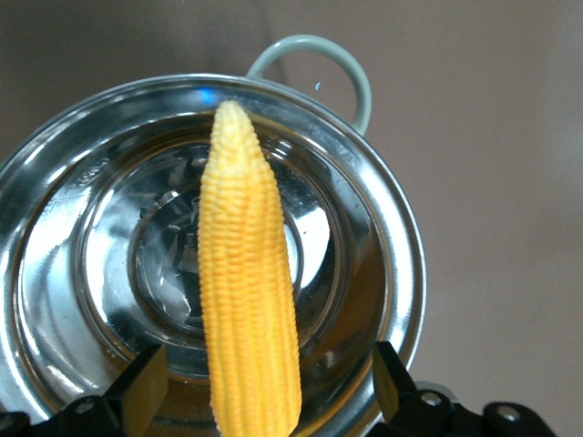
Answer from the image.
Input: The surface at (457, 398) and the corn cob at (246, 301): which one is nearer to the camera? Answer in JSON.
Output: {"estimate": "corn cob at (246, 301)"}
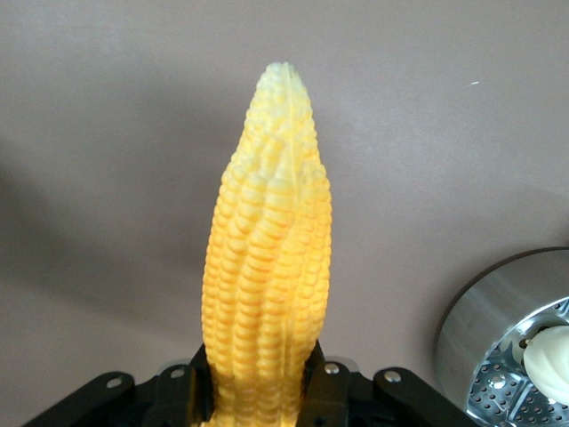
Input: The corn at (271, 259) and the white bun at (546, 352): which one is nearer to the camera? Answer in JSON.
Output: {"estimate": "corn"}
